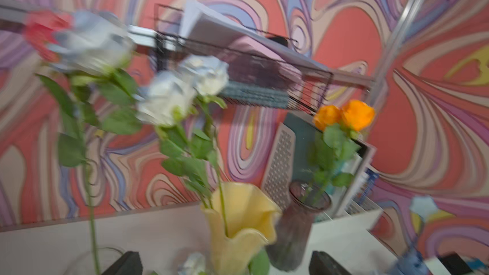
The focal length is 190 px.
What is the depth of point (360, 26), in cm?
61.1
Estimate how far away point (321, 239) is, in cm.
59.2
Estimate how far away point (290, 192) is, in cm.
43.2
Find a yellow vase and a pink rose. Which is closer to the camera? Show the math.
Yellow vase: at (252, 212), depth ≈ 40.9 cm
Pink rose: at (46, 23), depth ≈ 22.6 cm
Compare the depths: 22.6 < 40.9
Answer: pink rose
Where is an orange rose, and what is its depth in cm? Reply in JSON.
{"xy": [327, 117], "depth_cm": 45.4}
